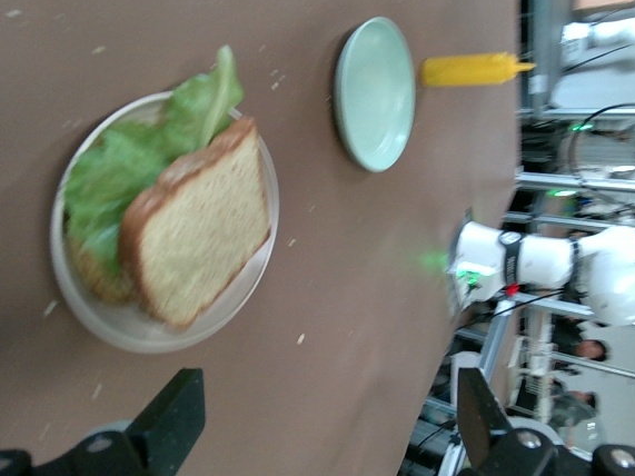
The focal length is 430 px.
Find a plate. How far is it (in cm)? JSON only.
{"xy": [374, 86], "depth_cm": 60.1}
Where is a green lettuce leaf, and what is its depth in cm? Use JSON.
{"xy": [131, 152], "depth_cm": 28.3}
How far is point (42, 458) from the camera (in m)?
0.289
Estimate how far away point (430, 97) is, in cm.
79.9
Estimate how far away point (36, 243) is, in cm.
27.3
